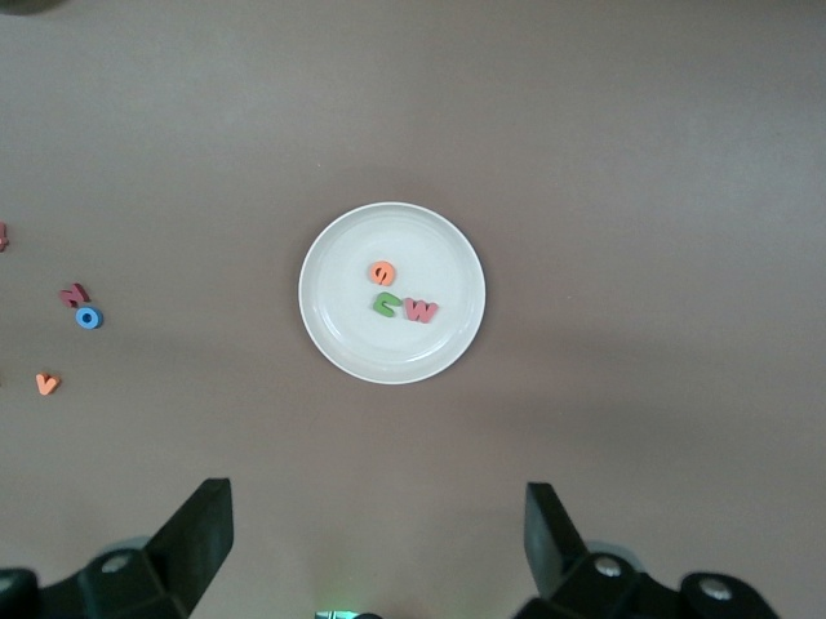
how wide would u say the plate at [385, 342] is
About 7.8 inches.

